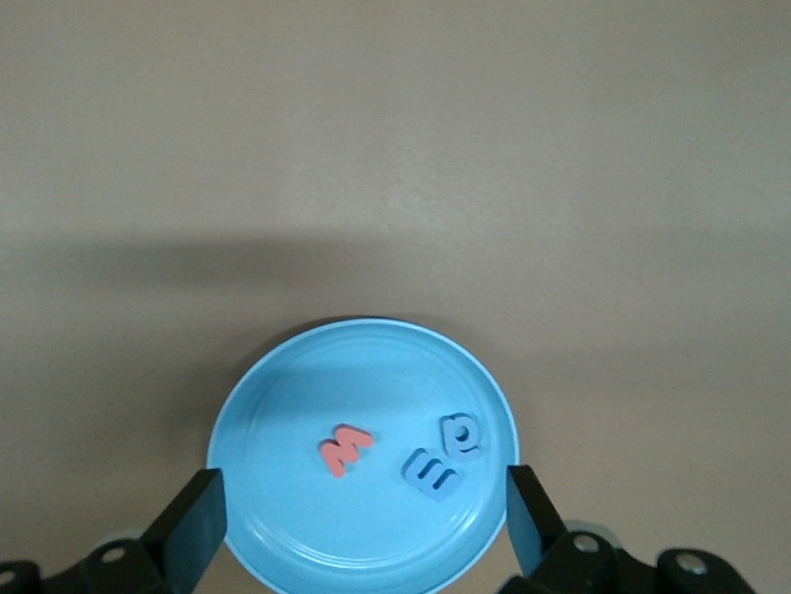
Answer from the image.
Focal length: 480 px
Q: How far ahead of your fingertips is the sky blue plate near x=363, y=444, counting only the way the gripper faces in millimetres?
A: 143 mm
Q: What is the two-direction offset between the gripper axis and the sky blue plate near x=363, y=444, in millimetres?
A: 10 mm to the left, 52 mm down
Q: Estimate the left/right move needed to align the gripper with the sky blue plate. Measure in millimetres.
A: 10 mm to the left
